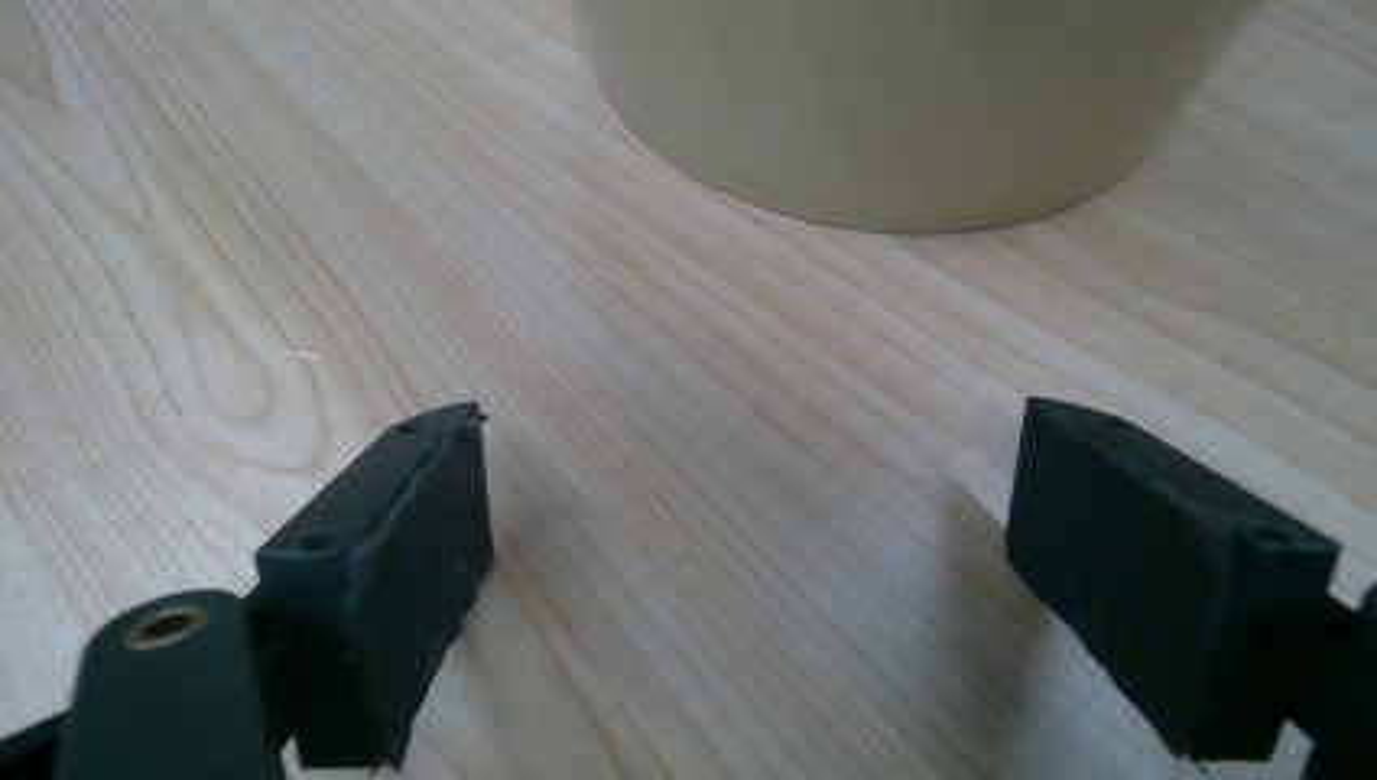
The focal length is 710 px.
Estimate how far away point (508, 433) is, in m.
0.11
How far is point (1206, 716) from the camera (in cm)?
6.0
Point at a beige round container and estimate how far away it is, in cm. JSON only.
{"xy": [881, 115], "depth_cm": 11.1}
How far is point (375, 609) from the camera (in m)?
0.06
